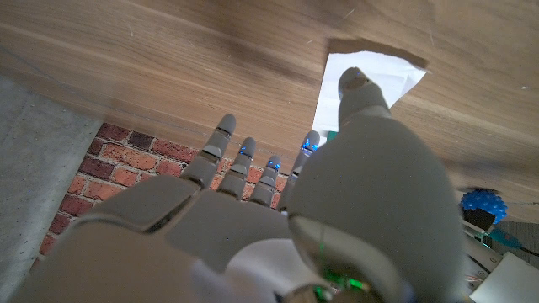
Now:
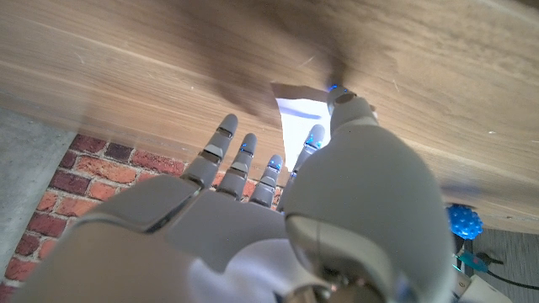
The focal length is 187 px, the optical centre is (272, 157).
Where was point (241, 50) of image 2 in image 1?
[285, 7]
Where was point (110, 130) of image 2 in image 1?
[136, 115]
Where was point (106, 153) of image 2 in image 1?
[129, 141]
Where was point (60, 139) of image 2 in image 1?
[87, 128]
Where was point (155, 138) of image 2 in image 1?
[178, 122]
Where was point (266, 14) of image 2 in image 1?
out of view
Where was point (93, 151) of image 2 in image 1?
[118, 139]
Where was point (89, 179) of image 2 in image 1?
[113, 165]
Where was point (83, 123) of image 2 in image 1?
[112, 108]
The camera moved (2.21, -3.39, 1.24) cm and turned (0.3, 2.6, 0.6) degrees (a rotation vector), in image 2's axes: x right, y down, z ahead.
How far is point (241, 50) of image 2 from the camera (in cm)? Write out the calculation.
Match in image 1: (285, 7)
Lens distortion: small, but non-square pixels can throw off triangulation
Estimated depth: about 12.1 cm
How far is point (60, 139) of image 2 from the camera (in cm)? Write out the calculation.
Match in image 1: (87, 128)
Lens distortion: small
With the camera's turn undone = (87, 128) rotated by (-0.3, -2.6, -0.6) degrees = (69, 130)
Disparity in x = 69 - 60 = 9 px, too small to triangulate
Estimated depth: about 67.7 cm
